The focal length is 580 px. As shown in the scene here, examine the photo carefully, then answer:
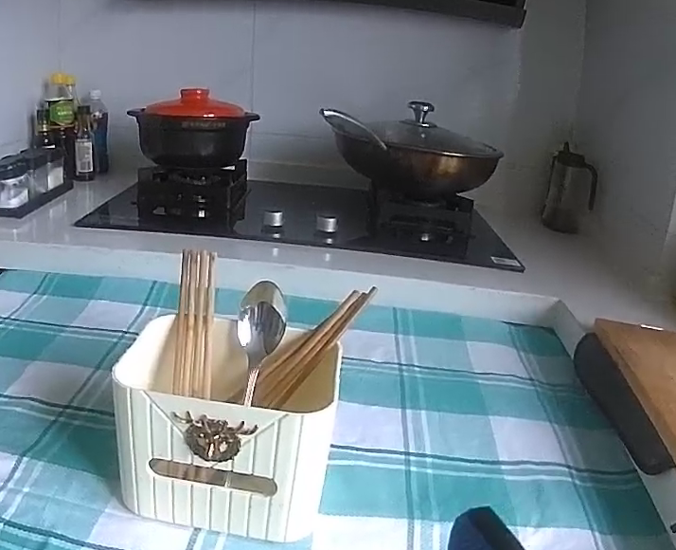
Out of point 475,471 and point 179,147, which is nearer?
point 475,471

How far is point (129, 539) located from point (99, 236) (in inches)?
23.65

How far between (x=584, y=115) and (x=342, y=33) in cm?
59.6

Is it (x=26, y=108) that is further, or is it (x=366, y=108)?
(x=366, y=108)

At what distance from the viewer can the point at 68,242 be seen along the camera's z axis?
846 mm

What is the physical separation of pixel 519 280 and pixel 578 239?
0.411 m

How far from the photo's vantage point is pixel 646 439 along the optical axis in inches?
20.63

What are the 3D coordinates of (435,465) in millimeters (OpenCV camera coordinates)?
(100, 180, 541)

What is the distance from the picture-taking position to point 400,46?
1.283 m

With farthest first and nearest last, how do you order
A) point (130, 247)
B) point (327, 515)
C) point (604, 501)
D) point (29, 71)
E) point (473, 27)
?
point (473, 27) → point (29, 71) → point (130, 247) → point (604, 501) → point (327, 515)

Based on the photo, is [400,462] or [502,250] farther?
[502,250]

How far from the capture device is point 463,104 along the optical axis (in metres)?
1.323

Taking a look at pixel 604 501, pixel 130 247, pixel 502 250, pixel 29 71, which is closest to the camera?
pixel 604 501

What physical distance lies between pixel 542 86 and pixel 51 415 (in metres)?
1.261

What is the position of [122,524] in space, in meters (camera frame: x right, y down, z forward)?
(-0.166, 0.198, 0.408)

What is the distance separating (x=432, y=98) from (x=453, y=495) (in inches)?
40.45

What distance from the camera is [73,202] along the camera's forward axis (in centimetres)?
106.4

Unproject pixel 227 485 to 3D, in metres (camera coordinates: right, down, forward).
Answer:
(-0.078, 0.154, 0.403)

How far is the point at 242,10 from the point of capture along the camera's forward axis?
1.254 meters

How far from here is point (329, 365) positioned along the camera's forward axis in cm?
46.5

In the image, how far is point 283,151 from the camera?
4.474 feet

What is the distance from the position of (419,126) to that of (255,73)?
45.5 centimetres

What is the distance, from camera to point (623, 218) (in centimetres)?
107.2
